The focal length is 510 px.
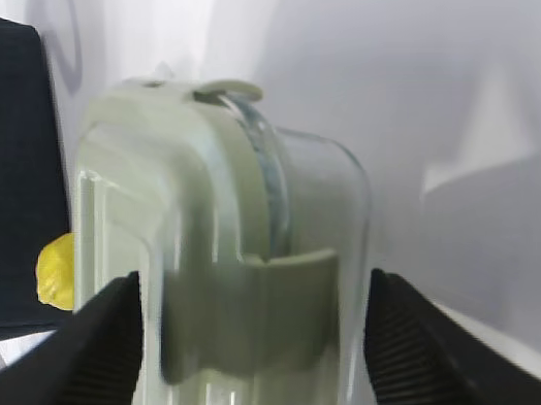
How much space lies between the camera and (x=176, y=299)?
10.8 cm

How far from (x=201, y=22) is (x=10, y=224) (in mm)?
221

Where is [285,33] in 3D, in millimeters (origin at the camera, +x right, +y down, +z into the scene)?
(5, -57, 172)

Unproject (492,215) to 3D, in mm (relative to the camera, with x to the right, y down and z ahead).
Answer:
(51, 3, 120)

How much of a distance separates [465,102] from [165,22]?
159mm

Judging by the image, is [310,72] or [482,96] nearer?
[482,96]

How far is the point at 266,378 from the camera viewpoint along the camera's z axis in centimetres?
10.7

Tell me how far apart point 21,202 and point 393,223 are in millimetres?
296

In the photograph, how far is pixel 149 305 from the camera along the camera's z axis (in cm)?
12.0

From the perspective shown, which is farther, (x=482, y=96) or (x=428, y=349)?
(x=482, y=96)

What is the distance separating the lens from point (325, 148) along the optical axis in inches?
6.10

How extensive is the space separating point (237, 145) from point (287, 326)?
3.9 centimetres

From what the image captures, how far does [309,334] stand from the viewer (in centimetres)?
11.0

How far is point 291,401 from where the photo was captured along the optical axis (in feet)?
0.369

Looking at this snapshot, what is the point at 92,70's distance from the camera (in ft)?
1.038

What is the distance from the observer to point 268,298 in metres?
0.102

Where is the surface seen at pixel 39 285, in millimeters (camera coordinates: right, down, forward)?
(-135, 49, 295)

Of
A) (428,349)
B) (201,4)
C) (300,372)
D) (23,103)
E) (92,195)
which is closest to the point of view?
(428,349)

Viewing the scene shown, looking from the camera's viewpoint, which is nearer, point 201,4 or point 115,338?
point 115,338

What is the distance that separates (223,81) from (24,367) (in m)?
0.143

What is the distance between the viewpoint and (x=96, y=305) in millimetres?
98

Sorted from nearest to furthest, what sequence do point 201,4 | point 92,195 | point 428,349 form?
point 428,349, point 92,195, point 201,4

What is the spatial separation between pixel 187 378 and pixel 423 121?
0.086m
